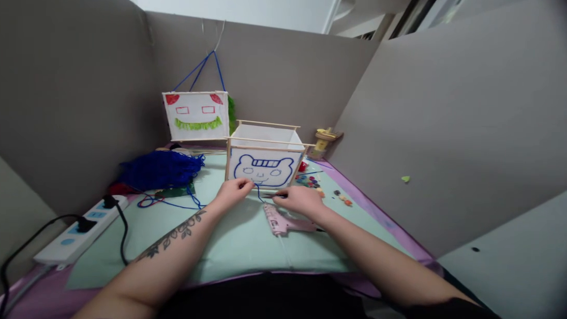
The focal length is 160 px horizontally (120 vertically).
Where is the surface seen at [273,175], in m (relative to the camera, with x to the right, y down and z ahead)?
(-0.030, 0.061, 0.483)

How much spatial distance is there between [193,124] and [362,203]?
63.3cm

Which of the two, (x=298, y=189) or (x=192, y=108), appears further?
(x=192, y=108)

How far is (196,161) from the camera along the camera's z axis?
1.597ft

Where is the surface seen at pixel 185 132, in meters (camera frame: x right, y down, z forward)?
(-0.314, -0.116, 0.466)

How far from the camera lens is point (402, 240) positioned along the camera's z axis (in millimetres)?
496

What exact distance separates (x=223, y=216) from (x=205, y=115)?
1.266 ft

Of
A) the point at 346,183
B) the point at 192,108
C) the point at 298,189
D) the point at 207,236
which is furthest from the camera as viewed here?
the point at 346,183

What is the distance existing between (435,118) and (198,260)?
805 millimetres

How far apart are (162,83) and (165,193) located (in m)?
0.522

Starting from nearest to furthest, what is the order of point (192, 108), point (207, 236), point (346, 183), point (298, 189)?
point (207, 236), point (298, 189), point (192, 108), point (346, 183)

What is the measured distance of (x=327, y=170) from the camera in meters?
0.760

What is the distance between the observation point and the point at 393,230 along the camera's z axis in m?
0.520

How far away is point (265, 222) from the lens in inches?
16.14

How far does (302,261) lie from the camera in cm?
35.7

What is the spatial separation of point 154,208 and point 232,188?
20.9 centimetres

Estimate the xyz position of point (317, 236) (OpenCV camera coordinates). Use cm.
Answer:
(7.3, 23.2, 41.2)

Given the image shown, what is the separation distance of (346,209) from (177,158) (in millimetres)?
552

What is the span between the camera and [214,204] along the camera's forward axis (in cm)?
33.0

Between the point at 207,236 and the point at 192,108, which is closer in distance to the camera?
the point at 207,236

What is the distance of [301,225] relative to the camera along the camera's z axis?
422 mm

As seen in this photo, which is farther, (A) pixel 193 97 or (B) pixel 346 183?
(B) pixel 346 183

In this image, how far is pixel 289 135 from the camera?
0.610 m
